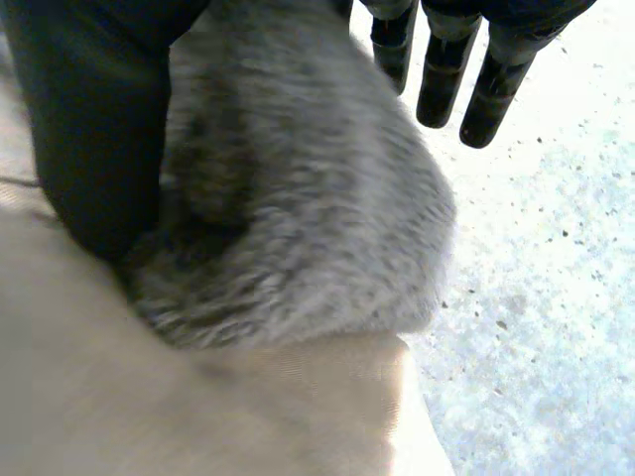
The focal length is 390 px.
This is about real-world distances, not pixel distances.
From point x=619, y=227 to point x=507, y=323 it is 18.4 centimetres.
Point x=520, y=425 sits 45.7 centimetres from the camera.
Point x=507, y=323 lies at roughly 48.5 centimetres from the camera.
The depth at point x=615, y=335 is 45.9 centimetres.
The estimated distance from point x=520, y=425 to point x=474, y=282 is 17.5 centimetres.
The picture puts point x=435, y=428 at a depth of 47.5 centimetres.
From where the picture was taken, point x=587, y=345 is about 46.2 centimetres away.
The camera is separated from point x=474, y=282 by 50.4 centimetres.
